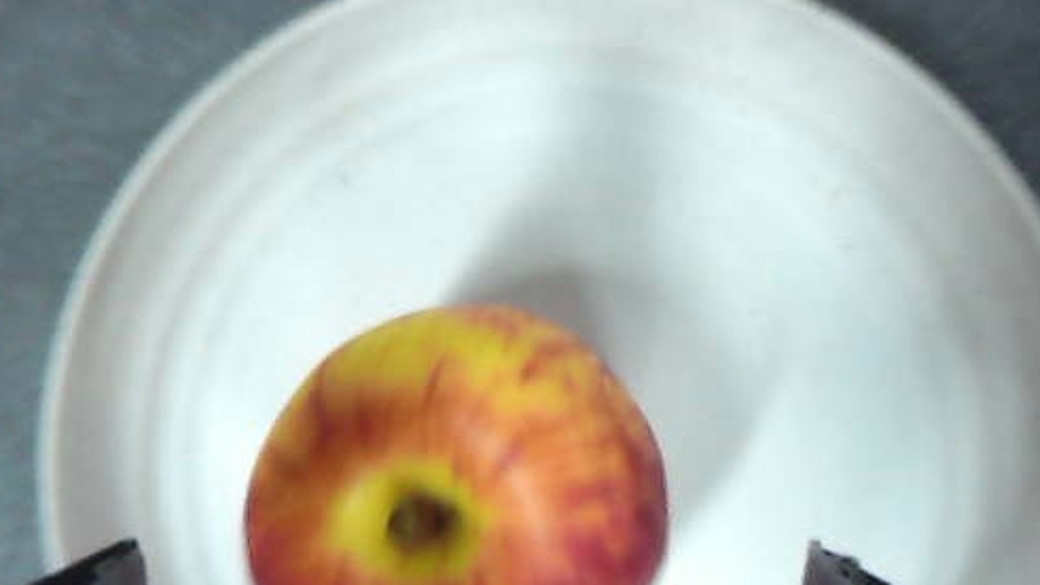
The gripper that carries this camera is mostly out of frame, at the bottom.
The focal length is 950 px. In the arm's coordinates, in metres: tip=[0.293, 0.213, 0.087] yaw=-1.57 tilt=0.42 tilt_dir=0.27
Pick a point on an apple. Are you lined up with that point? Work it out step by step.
Apple: pixel (458, 511)
Spot straight below the gripper: (498, 561)
Offset right in the picture ≈ -0.006 m
Offset up in the picture ≈ 0.007 m
Picture right, in the arm's axes = (cos(yaw), sin(yaw)) = (cos(-1.57), sin(-1.57)) = (0.001, -1.000)
Picture up, in the arm's axes = (-sin(yaw), cos(yaw)) = (1.000, 0.001)
Move = offset right × picture right + offset up × picture up = -0.006 × (0.001, -1.000) + 0.007 × (1.000, 0.001) = (0.007, 0.006) m
New position = tip + move = (0.293, 0.213) + (0.007, 0.006) = (0.300, 0.219) m
Distance to move = √(0.007² + 0.006²) = 0.009 m
Lined up (within 0.02 m)? 0.009 < 0.02, so yes
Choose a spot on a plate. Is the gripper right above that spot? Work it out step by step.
Plate: pixel (644, 147)
Spot straight below the gripper: (498, 561)
Offset right in the picture ≈ 0.023 m
Offset up in the picture ≈ 0.078 m
Picture right, in the arm's axes = (cos(yaw), sin(yaw)) = (cos(-1.57), sin(-1.57)) = (0.001, -1.000)
Picture up, in the arm's axes = (-sin(yaw), cos(yaw)) = (1.000, 0.001)
Move = offset right × picture right + offset up × picture up = 0.023 × (0.001, -1.000) + 0.078 × (1.000, 0.001) = (0.078, -0.023) m
New position = tip + move = (0.293, 0.213) + (0.078, -0.023) = (0.371, 0.190) m
Distance to move = √(0.078² + (-0.023)²) = 0.081 m
Lined up (within 0.02 m)? 0.081 ≥ 0.02, so no
